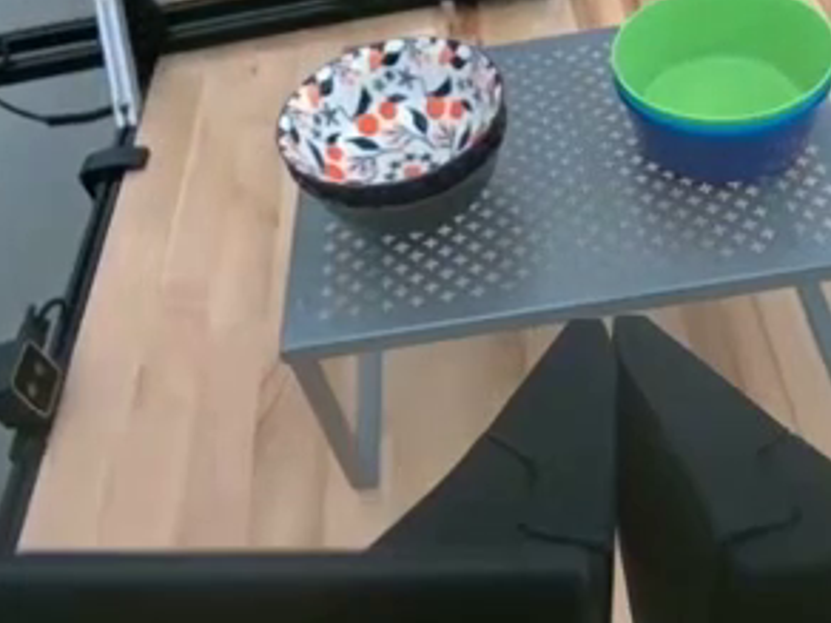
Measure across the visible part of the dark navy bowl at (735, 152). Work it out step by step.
True span: about 8.8 cm
Edge pixels: (638, 132), (809, 132)
Span in pixels = 809 - 638 = 171 px
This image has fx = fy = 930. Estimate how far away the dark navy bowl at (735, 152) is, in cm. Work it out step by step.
Depth = focal length * true span / span in pixels = 930 * 8.8 / 171 = 47.9 cm
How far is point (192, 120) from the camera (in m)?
0.86
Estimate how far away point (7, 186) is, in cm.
213.9
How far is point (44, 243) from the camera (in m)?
1.98
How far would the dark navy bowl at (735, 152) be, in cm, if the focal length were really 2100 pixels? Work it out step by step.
Depth = focal length * true span / span in pixels = 2100 * 8.8 / 171 = 108.1 cm
